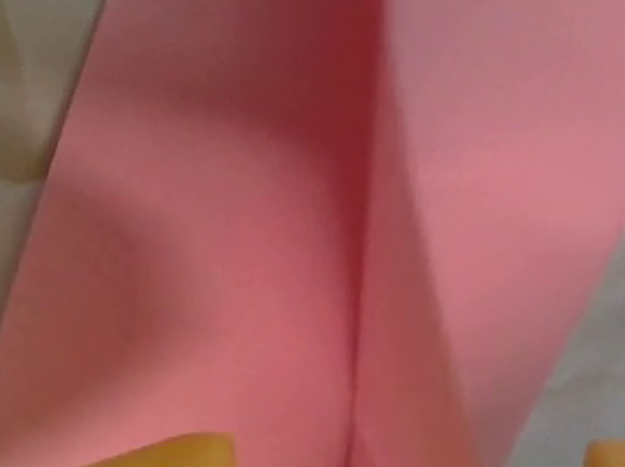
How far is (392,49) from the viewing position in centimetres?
11.1

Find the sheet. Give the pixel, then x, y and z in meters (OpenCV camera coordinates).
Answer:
(258,165), at (-0.006, -0.008, 0.108)

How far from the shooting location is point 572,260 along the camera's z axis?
0.152 m

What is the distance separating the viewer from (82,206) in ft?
0.321

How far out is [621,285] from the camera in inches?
6.49

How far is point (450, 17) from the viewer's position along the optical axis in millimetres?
114

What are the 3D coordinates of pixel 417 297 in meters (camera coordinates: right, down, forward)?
(0.016, 0.009, 0.134)

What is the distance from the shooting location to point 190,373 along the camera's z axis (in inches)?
4.58

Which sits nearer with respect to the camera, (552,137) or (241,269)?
(241,269)

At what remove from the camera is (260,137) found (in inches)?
4.18

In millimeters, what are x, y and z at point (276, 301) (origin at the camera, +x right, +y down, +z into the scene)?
(-4, 9, 119)

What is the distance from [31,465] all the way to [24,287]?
0.023 meters

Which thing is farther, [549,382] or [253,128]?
[549,382]

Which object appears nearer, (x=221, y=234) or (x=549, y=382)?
(x=221, y=234)

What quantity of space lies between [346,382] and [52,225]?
0.173ft

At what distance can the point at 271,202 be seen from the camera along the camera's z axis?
4.38 inches

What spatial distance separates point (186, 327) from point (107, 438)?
16mm
